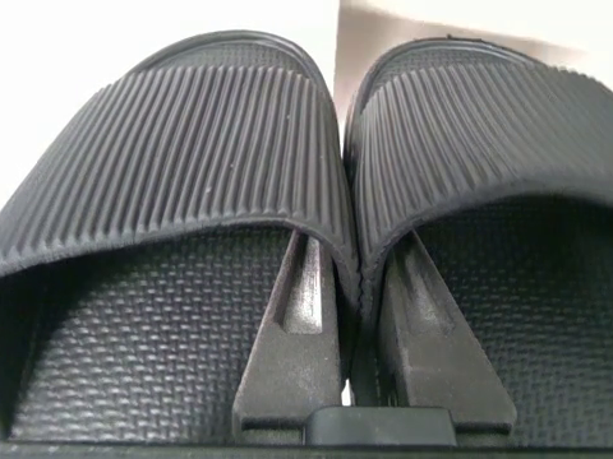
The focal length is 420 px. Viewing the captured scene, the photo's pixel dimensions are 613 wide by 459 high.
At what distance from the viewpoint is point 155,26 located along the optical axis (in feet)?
1.24

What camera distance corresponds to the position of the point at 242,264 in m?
0.11

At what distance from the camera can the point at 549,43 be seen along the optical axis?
30.7 centimetres

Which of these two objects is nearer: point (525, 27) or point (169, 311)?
point (169, 311)

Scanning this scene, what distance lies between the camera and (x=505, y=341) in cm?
10.3

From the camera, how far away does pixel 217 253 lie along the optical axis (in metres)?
0.11

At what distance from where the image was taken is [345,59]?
36.3cm

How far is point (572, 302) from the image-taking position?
107mm

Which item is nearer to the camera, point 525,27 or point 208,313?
point 208,313

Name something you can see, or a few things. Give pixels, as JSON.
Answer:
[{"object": "black slippers", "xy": [196, 166]}]

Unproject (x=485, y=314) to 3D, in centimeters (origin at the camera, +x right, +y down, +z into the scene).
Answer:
(4.7, 2.2, 10.7)

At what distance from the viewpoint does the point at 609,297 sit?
106 millimetres

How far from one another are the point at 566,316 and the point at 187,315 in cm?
9.7

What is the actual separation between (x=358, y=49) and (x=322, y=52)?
0.03m

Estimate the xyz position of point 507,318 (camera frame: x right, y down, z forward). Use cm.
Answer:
(5.3, 2.3, 10.7)

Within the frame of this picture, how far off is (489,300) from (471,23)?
27.6 centimetres

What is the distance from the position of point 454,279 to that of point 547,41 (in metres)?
0.29
